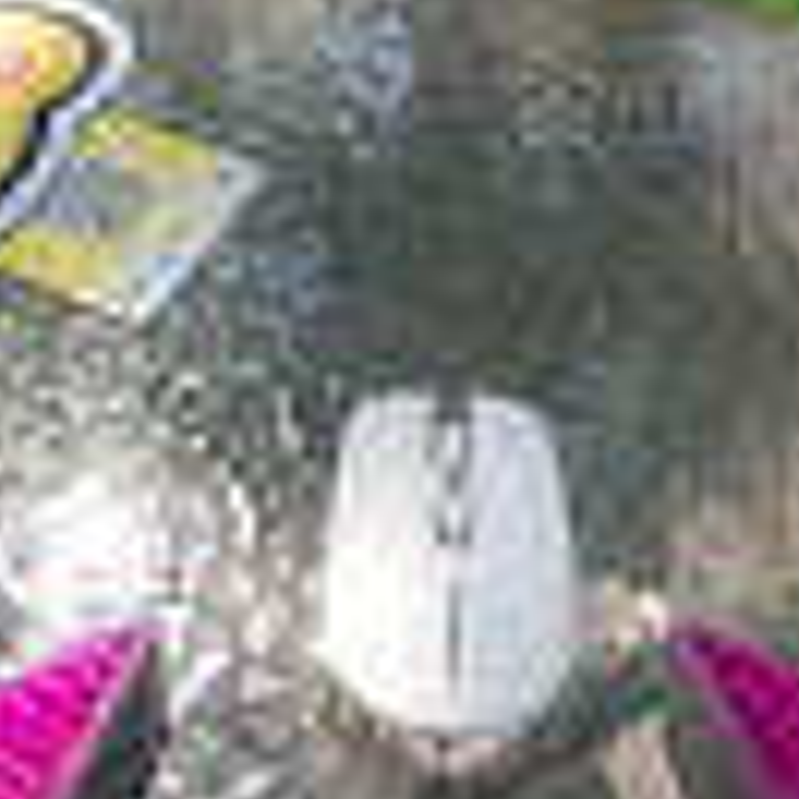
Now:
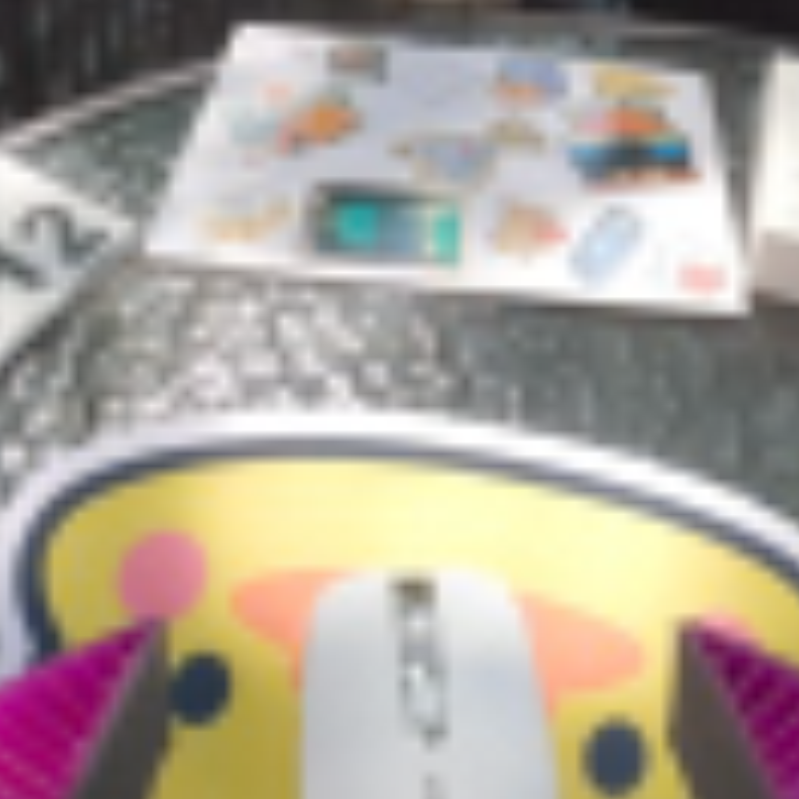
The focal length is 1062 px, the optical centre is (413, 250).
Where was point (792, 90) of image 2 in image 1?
out of view
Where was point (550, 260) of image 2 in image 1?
out of view
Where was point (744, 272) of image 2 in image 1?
out of view
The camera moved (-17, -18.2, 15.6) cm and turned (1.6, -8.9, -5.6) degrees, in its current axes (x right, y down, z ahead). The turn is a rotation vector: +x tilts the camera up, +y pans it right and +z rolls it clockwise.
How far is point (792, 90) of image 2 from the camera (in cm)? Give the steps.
Match in image 1: out of view, so can't triangulate
Depth ≈ 40.7 cm
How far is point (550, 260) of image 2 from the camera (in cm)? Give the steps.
Match in image 1: out of view, so can't triangulate
Depth ≈ 37.0 cm
